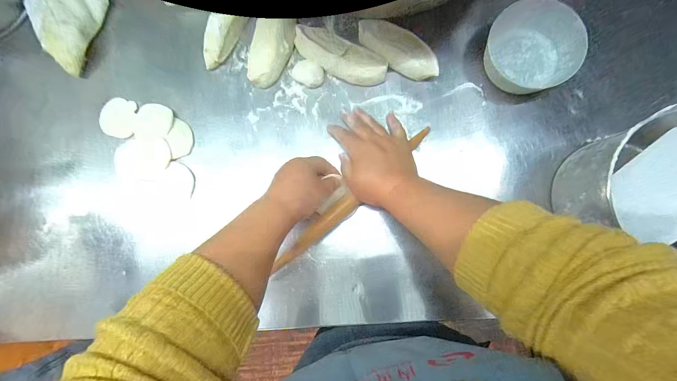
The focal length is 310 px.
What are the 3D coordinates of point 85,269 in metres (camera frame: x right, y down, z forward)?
(-0.369, 0.115, 0.446)

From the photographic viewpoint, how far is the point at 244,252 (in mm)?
259

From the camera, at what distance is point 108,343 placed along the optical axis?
188 millimetres

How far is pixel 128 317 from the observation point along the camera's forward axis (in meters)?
0.203

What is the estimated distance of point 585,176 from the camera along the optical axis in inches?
13.49

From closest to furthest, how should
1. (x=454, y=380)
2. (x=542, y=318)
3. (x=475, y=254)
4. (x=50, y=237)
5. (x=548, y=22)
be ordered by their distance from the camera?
(x=454, y=380) < (x=542, y=318) < (x=475, y=254) < (x=548, y=22) < (x=50, y=237)

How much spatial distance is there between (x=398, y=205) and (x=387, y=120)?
0.458 ft

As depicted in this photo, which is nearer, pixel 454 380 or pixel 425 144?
pixel 454 380

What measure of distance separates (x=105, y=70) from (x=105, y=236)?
0.257 metres

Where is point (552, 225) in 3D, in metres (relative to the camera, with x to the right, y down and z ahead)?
(0.157, 0.025, 0.225)

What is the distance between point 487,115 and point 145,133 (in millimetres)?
495

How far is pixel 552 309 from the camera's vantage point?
198 mm

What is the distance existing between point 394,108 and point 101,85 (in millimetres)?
451

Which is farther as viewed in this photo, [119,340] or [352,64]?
[352,64]

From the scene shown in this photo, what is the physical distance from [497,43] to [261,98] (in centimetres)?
34.2

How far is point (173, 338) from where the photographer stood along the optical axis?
200 mm

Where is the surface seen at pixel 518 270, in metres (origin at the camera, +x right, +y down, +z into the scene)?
(0.132, 0.059, 0.225)

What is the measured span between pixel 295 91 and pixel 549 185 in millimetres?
373

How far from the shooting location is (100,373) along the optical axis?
17.7 cm

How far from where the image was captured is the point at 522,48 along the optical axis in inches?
16.56

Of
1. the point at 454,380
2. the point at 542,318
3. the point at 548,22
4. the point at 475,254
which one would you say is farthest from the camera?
the point at 548,22

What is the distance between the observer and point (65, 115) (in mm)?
472

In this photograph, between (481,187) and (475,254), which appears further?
(481,187)
